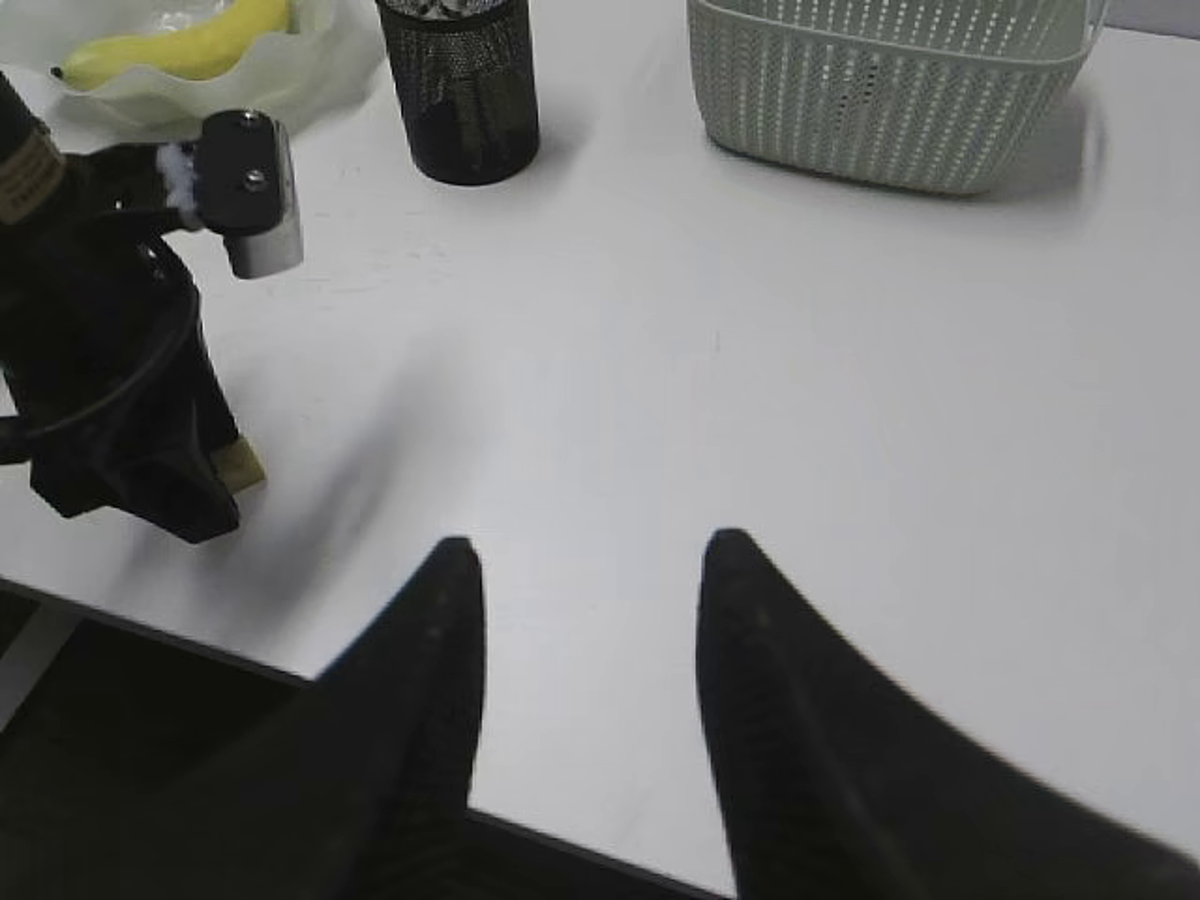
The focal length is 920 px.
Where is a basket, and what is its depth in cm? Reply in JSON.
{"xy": [919, 94], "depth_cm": 45.4}
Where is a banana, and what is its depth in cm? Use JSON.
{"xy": [201, 51], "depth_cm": 54.7}
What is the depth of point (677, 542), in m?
0.38
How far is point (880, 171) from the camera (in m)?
0.50
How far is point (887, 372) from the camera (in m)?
0.43
